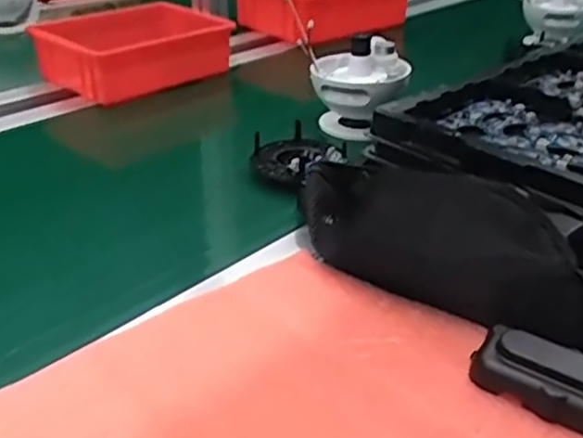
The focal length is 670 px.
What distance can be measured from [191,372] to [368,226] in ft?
0.604

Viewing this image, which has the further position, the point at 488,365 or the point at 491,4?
the point at 491,4

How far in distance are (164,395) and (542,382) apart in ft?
0.755

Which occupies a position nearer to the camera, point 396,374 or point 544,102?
point 396,374

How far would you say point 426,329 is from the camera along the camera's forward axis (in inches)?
18.76

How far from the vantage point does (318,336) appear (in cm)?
47.4

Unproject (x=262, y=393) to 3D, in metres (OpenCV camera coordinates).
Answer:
(-0.018, 0.110, 0.422)

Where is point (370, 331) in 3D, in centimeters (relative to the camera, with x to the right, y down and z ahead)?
(5.6, 8.0, 47.8)

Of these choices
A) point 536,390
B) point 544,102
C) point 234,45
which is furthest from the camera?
point 234,45

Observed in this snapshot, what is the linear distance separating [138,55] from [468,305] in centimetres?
59.5

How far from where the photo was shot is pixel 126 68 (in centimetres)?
87.4

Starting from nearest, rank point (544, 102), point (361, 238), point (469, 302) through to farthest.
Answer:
1. point (469, 302)
2. point (361, 238)
3. point (544, 102)

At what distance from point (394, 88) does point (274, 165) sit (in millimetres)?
168

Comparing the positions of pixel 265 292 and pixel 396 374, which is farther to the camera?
pixel 265 292

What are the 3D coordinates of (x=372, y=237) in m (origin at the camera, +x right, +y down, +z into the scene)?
(0.063, 0.014, 0.526)

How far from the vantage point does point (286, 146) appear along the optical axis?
0.742 m

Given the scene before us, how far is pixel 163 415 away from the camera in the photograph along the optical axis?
398 mm

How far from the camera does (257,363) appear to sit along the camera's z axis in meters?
0.448

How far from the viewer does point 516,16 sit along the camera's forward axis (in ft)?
3.821

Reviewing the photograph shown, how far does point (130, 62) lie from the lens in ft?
2.876

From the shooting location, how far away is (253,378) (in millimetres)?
436

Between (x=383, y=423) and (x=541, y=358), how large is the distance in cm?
10.6

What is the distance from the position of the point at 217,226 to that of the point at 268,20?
0.374 meters
